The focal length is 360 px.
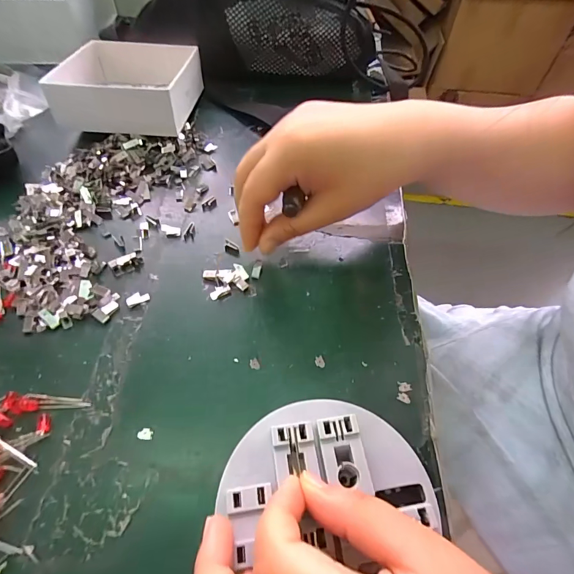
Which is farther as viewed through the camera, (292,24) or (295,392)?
(292,24)

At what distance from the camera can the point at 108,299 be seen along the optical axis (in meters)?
0.245

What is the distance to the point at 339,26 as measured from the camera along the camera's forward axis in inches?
14.83

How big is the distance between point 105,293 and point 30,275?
5.2cm

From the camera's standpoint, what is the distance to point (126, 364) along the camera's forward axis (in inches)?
8.65

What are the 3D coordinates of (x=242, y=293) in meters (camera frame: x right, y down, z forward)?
(-0.031, 0.005, 0.255)

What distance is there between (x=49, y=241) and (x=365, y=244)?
23.6 centimetres

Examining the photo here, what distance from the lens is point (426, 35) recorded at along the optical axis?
1261 millimetres

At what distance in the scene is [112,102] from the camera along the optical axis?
31.2 cm

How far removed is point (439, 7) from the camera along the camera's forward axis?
1.213 meters

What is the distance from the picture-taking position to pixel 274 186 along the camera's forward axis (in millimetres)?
209

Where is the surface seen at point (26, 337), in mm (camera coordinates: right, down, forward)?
(-163, 32, 226)

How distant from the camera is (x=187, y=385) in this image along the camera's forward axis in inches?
8.47

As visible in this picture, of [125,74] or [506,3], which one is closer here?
[125,74]

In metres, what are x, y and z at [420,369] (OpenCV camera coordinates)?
(0.084, 0.052, 0.228)

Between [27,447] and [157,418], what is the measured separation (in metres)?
0.064

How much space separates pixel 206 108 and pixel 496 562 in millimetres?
454

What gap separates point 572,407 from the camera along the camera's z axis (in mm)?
236

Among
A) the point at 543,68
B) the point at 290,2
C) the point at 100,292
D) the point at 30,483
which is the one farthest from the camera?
the point at 543,68

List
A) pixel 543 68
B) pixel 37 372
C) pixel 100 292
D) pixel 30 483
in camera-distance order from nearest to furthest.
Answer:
pixel 30 483 < pixel 37 372 < pixel 100 292 < pixel 543 68

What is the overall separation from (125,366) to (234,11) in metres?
0.362

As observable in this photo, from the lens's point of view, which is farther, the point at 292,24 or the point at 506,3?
the point at 506,3

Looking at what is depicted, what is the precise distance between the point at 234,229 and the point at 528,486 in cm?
27.0
